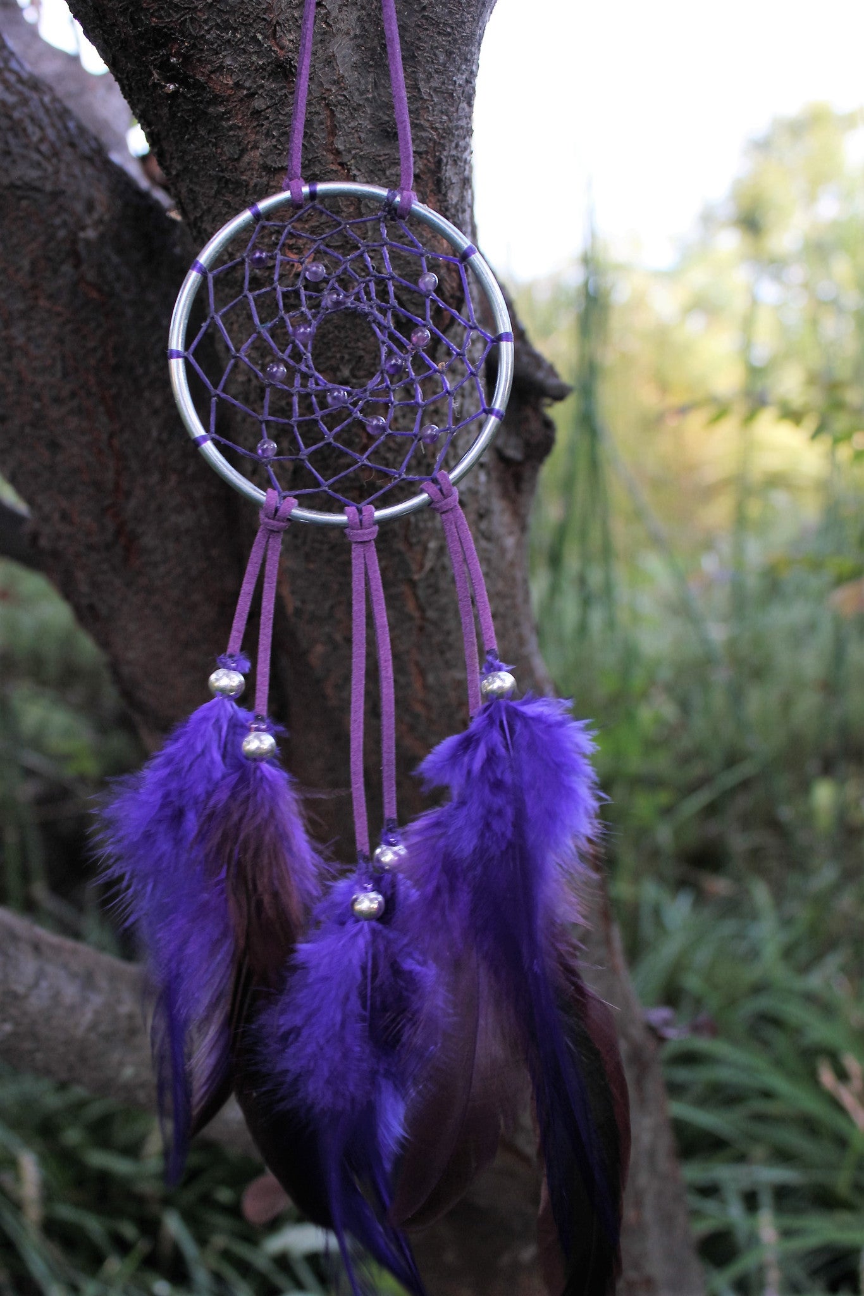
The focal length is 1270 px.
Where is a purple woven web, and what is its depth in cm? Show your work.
Location: (358, 345)
Edge pixels: (228, 247), (453, 462)
Apparent span = √((453 − 228)² + (462 − 247)²) = 311 px
Physical span ≈ 7.2 cm
Depth = focal length × physical span ÷ apparent span = 1270 × 7.2 ÷ 311 = 29.4 cm
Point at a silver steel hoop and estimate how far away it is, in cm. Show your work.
Location: (210, 259)
Edge pixels: (169, 363), (508, 332)
Apparent span = √((508 − 169)² + (363 − 332)²) = 340 px
Physical span ≈ 7.8 cm
Depth = focal length × physical span ÷ apparent span = 1270 × 7.8 ÷ 340 = 29.1 cm
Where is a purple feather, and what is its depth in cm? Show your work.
Location: (520, 906)
Edge pixels: (489, 704), (566, 1252)
Apparent span = √((566 − 489)² + (1252 − 704)²) = 553 px
Physical span ≈ 11.6 cm
Depth = focal length × physical span ÷ apparent span = 1270 × 11.6 ÷ 553 = 26.6 cm
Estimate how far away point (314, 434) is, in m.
0.300
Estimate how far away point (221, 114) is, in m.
0.276
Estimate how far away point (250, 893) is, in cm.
28.9
